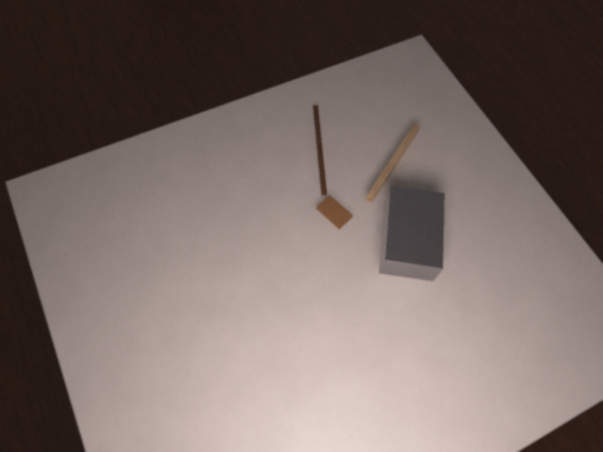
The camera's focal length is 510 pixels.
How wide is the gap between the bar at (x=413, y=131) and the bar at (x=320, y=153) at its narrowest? 0.075 m.
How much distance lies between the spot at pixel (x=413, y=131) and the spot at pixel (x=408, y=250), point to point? 0.283 m.
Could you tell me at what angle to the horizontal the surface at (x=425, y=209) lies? 0 deg.
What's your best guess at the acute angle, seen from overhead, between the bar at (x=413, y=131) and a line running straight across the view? 58 deg.
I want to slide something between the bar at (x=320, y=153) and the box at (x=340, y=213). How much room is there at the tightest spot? 0.007 m.
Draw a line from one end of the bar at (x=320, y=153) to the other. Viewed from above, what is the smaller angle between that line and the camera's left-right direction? 86 deg.
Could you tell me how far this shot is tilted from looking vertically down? 26 deg.
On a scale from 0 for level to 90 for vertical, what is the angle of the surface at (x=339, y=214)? 0 deg.
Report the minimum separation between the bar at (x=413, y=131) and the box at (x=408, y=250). 0.019 m.
